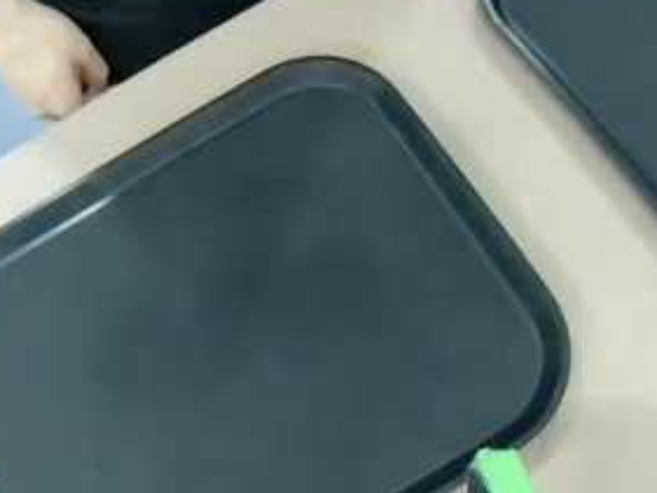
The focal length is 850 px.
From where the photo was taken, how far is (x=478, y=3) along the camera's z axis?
1.741 feet

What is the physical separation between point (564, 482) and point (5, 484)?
307 millimetres

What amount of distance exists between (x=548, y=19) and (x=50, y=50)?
1.170 ft

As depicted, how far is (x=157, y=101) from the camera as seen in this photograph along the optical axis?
0.532 metres

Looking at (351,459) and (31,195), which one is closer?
(351,459)

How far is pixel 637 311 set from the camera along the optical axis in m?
0.445

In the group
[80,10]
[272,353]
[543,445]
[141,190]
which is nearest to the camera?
[543,445]

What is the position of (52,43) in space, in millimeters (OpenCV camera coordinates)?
(-203, -153, 594)

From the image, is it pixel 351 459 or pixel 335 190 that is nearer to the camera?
pixel 351 459

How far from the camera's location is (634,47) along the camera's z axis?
0.503m

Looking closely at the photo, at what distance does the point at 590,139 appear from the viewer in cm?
48.7

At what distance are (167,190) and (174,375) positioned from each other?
0.376 ft

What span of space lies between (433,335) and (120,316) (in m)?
0.178

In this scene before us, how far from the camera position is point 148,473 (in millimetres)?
439

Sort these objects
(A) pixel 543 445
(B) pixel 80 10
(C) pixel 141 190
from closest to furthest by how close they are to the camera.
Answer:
(A) pixel 543 445, (C) pixel 141 190, (B) pixel 80 10

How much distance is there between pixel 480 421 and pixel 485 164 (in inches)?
5.90

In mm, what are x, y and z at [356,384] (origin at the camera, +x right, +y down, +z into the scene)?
(16, 73, 446)

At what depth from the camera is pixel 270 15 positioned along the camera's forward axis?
0.547m

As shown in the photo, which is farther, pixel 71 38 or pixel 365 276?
pixel 71 38

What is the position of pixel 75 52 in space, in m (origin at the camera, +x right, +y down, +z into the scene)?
(-0.190, -0.148, 0.612)

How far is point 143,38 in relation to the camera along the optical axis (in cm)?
61.7

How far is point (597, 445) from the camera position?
422mm

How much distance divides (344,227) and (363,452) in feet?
0.416
